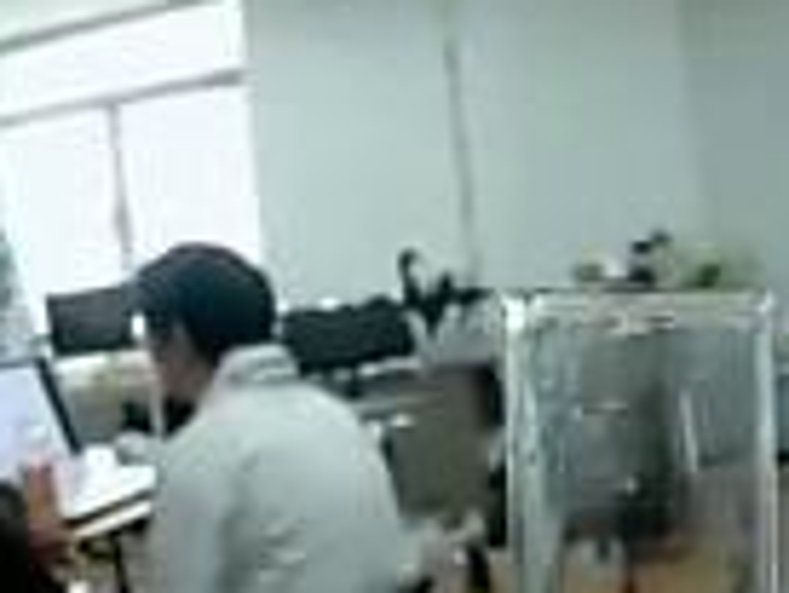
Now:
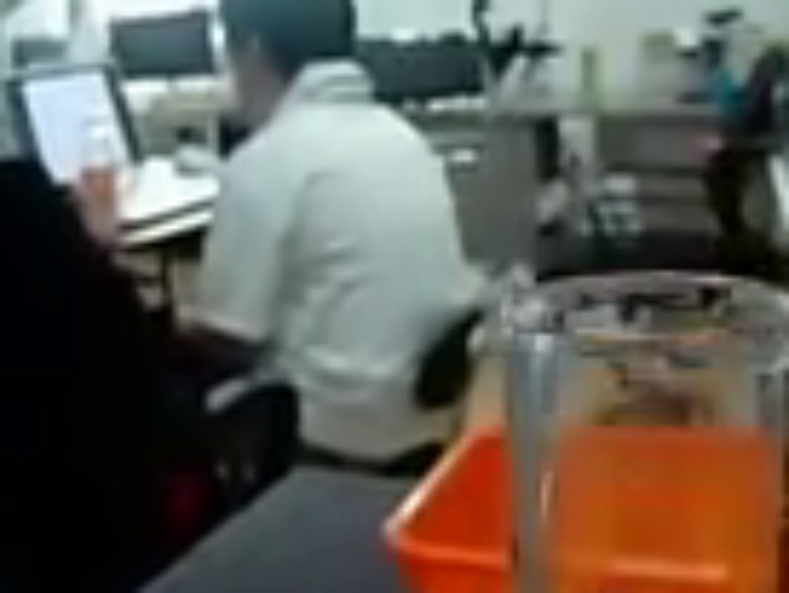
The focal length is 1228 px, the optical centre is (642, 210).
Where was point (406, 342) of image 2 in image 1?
out of view
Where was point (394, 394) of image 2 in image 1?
out of view
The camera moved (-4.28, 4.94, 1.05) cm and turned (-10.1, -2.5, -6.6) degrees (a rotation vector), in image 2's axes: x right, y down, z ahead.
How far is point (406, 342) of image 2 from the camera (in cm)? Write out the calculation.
In image 1: out of view, so can't triangulate
Depth: about 179.4 cm
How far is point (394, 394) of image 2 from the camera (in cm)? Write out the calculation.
In image 1: out of view, so can't triangulate
Depth: about 179.4 cm
